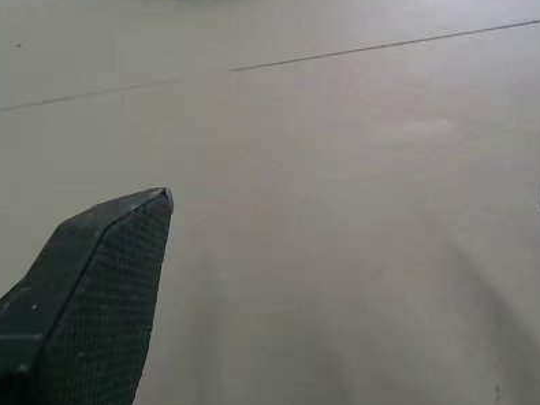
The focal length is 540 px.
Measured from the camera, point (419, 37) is 26.7 centimetres away.
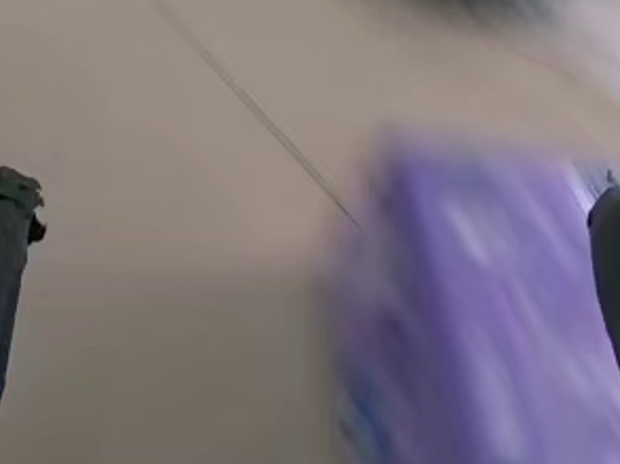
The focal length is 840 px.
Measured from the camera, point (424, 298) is 21.8 centimetres away.
